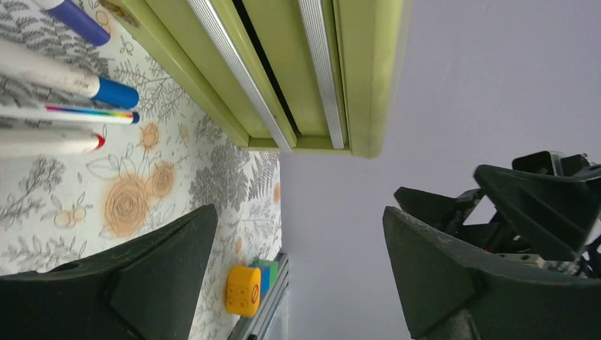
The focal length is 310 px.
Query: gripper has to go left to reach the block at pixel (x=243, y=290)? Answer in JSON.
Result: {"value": true}
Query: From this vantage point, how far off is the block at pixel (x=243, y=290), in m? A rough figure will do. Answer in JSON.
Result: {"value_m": 0.38}
